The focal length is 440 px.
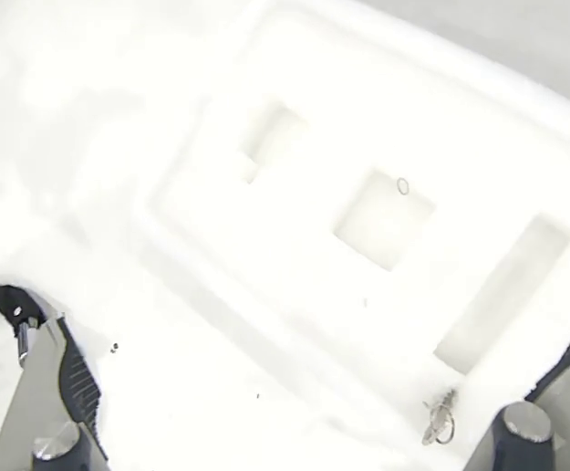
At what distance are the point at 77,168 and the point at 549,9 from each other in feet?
2.916

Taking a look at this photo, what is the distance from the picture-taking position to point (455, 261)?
24.6 cm

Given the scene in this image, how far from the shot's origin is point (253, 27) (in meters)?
0.316

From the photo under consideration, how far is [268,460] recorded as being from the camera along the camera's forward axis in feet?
0.972

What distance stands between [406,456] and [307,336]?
0.104 m

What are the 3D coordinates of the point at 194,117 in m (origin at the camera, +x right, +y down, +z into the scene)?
(-0.065, -0.082, 0.323)

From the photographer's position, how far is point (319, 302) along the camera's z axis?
26.8 centimetres

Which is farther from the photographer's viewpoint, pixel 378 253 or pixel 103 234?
pixel 103 234

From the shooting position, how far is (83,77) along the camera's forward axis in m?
0.413

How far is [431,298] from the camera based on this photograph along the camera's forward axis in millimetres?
246

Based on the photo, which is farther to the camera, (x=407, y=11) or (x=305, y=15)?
(x=407, y=11)

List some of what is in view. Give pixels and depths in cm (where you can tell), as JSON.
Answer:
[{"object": "key", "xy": [441, 418], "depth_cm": 23.0}, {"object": "tiny ring", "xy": [402, 185]}]

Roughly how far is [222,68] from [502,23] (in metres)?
0.770

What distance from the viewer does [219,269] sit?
0.293 m

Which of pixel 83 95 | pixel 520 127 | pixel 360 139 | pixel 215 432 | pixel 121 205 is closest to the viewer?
pixel 520 127

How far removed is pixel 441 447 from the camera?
10.12 inches

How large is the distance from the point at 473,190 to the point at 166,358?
25.3 cm

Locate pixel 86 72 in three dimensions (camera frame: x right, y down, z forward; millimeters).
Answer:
(-178, -143, 412)
